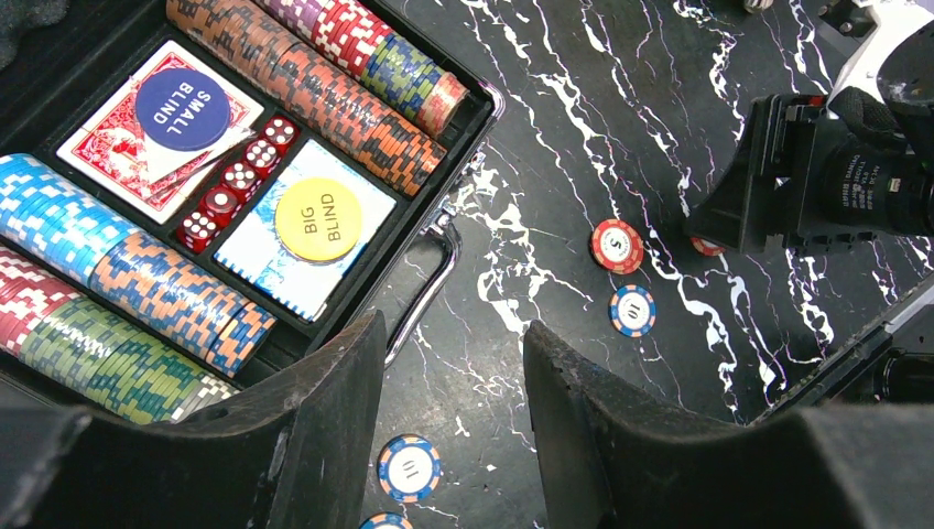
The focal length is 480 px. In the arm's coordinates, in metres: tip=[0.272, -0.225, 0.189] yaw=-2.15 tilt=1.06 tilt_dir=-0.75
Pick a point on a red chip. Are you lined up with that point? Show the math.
Red chip: at (617, 250)
Where the gripper would land if lowered vertically: (377, 334)
Gap right in the image ≈ 0.179 m
Gap up in the image ≈ 0.064 m
Image right, in the arm's axes = (cos(yaw), sin(yaw)) = (cos(-2.15), sin(-2.15)) = (-0.547, -0.837)
Image up, in the arm's axes = (-sin(yaw), cos(yaw)) = (0.837, -0.547)
Move = gap right * image right + gap up * image up = 0.179 * (-0.547, -0.837) + 0.064 * (0.837, -0.547) = (-0.044, -0.185) m
Target = tip + move = (0.272, -0.225) + (-0.044, -0.185) = (0.228, -0.410) m
Distance to move = sqrt((-0.044)^2 + (-0.185)^2) = 0.190 m
Lined up (within 0.02 m)? 0.190 >= 0.02, so no
